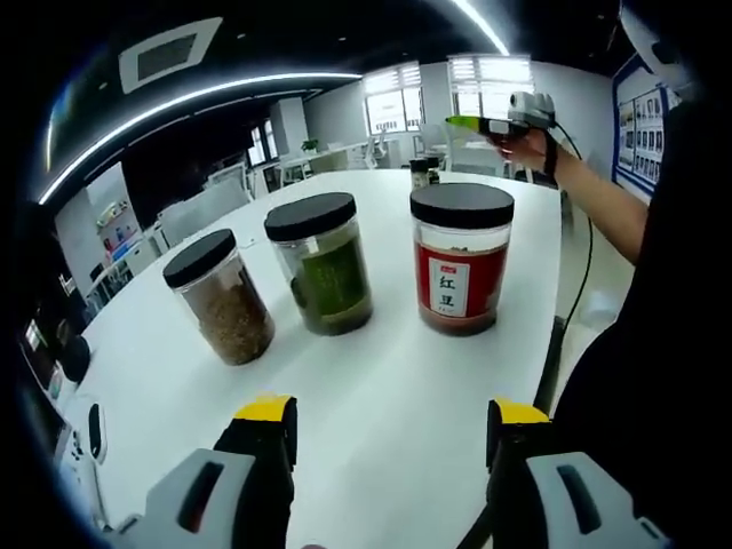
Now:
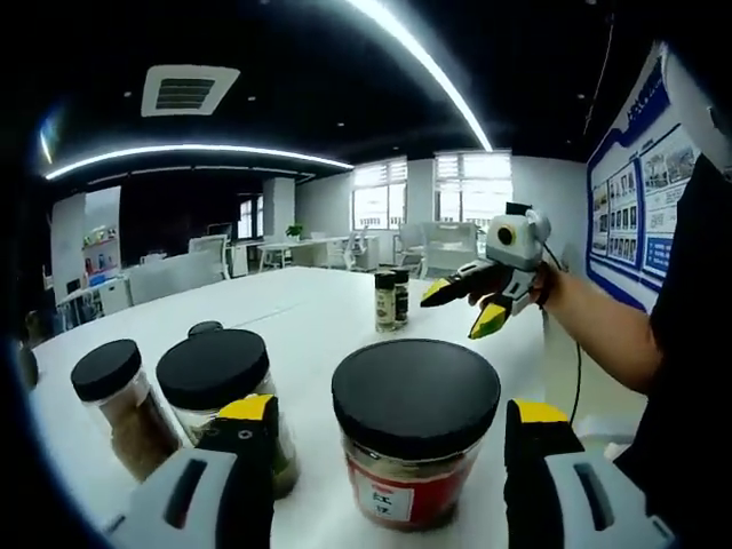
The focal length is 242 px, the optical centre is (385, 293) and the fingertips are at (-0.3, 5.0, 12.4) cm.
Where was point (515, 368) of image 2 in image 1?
[533, 242]
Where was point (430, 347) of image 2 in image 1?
[469, 185]
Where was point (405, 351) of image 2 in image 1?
[452, 184]
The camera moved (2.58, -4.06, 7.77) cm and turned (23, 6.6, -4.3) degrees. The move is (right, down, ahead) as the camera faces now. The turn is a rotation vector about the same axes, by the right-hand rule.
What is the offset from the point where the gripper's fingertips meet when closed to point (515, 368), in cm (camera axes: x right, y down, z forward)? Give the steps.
In image 1: (533, 242)
Lens distortion: too large to triangulate
Depth ≈ 30.5 cm
Right of the camera ≈ 18.9 cm
Down from the camera ≈ 11.0 cm
From the fingertips = (right, down, depth) - fingertips = (18.9, 11.0, 30.5) - (-0.3, 5.0, 12.4) = (19.2, 6.0, 18.1) cm
Between the fingers? no
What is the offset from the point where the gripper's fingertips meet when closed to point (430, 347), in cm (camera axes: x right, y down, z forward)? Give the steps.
In image 1: (469, 185)
Lens distortion: too large to triangulate
Depth ≈ 13.8 cm
Right of the camera = (x - centre x) × depth / focal length = (430 - 385) × 13.8 / 242 = 2.6 cm
Down from the camera = (y - centre y) × depth / focal length = (347 - 293) × 13.8 / 242 = 3.1 cm
From the fingertips = (right, down, depth) - fingertips = (2.6, 3.1, 13.8) - (-0.3, 5.0, 12.4) = (2.9, -1.9, 1.4) cm
Between the fingers? no
